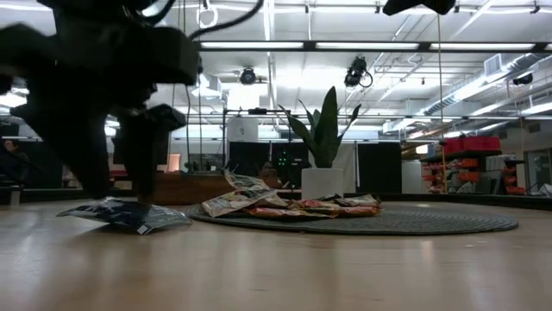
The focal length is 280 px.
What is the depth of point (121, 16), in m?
0.253
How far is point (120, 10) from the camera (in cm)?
25.5
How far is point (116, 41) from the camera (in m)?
0.219
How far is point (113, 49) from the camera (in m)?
0.216
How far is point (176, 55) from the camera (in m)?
0.217
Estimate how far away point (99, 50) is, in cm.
21.6
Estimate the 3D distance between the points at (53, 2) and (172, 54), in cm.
11.7
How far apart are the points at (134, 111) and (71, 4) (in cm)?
9.5
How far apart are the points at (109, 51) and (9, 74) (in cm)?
6.5
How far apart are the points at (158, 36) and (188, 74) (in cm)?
3.6
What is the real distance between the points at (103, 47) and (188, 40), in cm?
6.3
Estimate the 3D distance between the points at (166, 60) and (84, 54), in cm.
5.2
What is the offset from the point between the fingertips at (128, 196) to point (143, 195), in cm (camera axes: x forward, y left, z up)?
2.5, -0.1, -0.3
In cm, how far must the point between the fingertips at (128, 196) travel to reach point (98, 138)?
5.4
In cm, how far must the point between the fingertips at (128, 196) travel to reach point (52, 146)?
6.3
